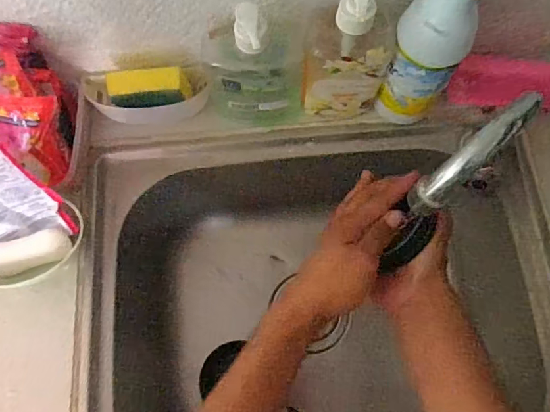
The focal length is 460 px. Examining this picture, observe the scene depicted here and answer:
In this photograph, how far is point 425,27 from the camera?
380mm

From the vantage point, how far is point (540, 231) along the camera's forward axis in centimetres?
49.6

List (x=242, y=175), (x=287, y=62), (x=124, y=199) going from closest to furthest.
(x=287, y=62), (x=124, y=199), (x=242, y=175)

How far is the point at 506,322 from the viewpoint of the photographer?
51.0 centimetres

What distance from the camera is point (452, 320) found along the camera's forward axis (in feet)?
1.314

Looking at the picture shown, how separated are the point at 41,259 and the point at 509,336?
0.494m

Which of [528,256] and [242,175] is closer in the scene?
[528,256]

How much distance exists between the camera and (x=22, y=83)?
0.441m

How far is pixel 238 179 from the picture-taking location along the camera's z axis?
685 millimetres

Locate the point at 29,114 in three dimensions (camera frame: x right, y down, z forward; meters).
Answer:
(-0.205, -0.078, 0.387)

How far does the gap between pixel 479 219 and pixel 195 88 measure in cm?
36.5

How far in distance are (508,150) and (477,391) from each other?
0.278 m

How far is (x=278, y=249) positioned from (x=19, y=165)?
39.0 cm

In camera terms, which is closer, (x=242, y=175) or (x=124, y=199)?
(x=124, y=199)

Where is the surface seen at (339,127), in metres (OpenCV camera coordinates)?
(0.075, -0.091, 0.532)

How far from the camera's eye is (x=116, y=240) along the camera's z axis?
1.691ft

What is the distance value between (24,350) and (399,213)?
1.273 ft

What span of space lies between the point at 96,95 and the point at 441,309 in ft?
1.376

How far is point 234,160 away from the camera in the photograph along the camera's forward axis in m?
0.539

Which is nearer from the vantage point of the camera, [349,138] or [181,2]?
[181,2]

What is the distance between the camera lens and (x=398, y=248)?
425 mm

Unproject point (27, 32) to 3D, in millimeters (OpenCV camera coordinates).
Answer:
(-230, -162, 427)

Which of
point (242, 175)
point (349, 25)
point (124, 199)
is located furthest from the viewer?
point (242, 175)
